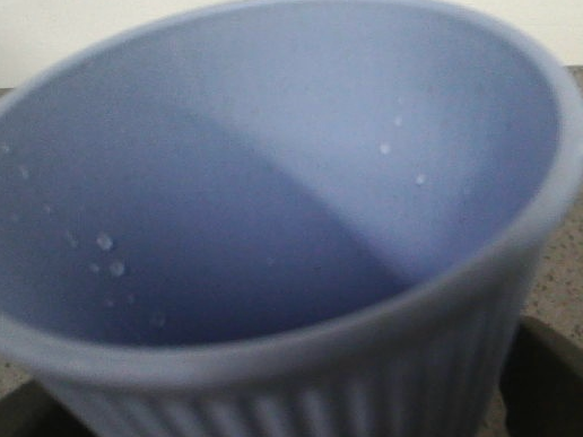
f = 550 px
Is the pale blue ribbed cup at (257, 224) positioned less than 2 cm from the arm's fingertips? nope
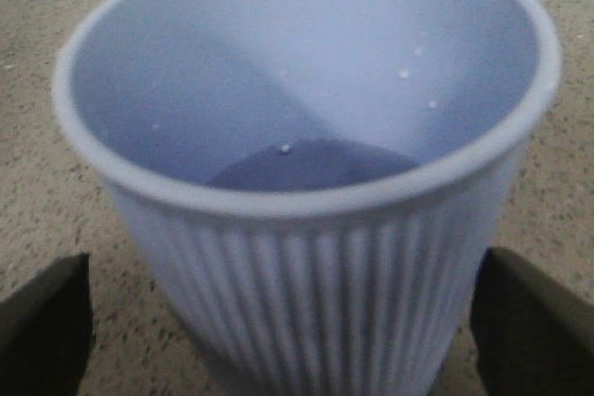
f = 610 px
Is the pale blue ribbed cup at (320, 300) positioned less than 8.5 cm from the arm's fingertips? yep
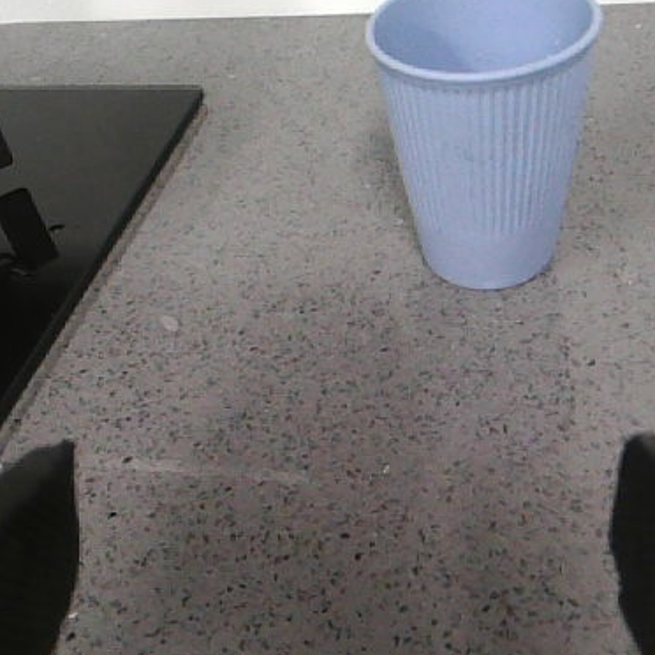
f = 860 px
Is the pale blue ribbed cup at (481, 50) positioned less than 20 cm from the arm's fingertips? nope
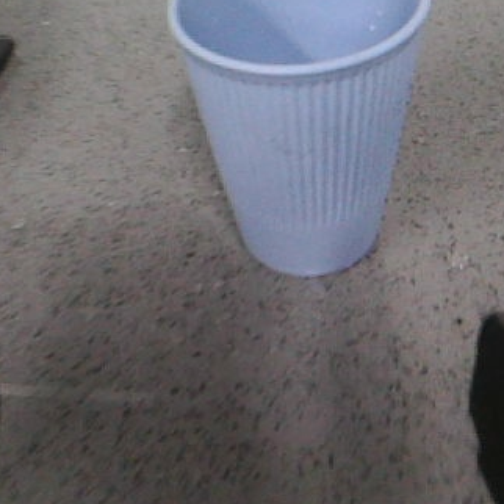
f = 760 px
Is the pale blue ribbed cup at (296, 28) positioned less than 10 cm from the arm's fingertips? nope
